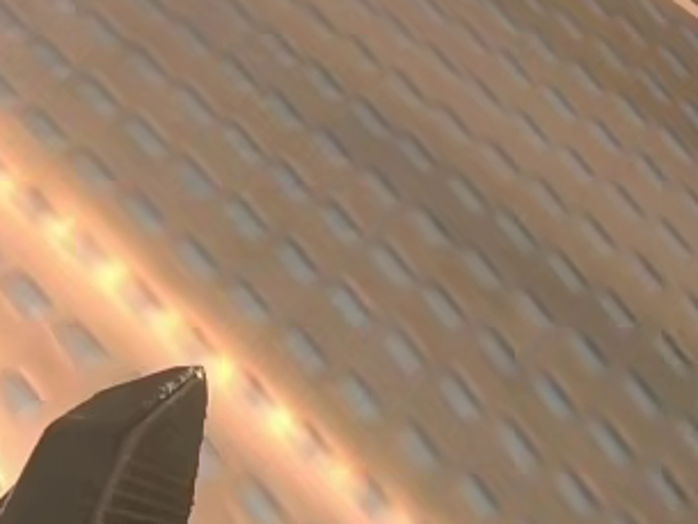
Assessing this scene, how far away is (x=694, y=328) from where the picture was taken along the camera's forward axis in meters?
0.275

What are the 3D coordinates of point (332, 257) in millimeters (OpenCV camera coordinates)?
(-5, -1, 253)

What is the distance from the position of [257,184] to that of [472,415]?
8.9 cm

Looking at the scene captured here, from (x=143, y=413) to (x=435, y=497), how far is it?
148 millimetres

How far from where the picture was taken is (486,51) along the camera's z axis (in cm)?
31.6

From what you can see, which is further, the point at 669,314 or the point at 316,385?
the point at 669,314

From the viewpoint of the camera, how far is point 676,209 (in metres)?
0.302

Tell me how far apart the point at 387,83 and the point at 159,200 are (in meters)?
0.090

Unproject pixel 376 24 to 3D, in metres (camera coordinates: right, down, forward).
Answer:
(0.009, -0.080, 0.307)

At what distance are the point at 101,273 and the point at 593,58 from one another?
0.652ft

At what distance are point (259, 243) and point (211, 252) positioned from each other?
0.014 meters

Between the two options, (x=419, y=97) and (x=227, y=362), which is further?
(x=419, y=97)

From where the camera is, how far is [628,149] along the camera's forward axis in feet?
1.021

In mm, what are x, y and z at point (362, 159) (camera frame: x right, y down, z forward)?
(4, -31, 275)

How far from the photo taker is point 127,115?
258 millimetres

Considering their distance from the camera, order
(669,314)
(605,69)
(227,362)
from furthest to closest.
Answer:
(605,69), (669,314), (227,362)

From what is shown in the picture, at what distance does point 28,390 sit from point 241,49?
5.08 inches

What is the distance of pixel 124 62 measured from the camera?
0.267 metres

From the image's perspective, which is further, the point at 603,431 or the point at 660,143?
the point at 660,143

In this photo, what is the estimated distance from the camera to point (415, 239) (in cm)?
26.4

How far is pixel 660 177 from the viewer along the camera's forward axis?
0.308m

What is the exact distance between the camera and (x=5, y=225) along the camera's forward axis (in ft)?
0.750

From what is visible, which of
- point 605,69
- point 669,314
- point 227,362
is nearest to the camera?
point 227,362
